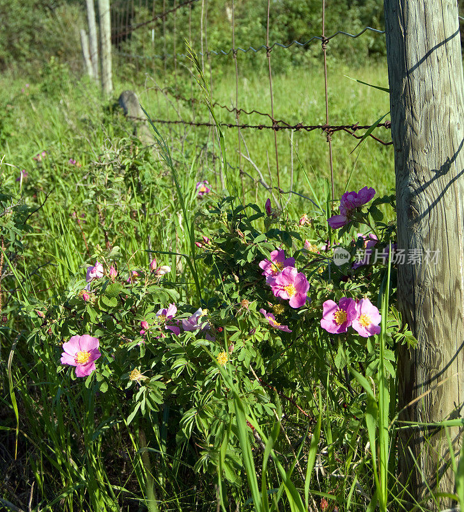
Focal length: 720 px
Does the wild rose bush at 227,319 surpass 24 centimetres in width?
Yes
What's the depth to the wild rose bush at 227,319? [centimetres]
99.5 centimetres
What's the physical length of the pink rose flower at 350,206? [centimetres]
8.1 centimetres
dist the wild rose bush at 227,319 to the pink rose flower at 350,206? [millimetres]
238 millimetres
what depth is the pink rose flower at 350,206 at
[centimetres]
102.8 centimetres
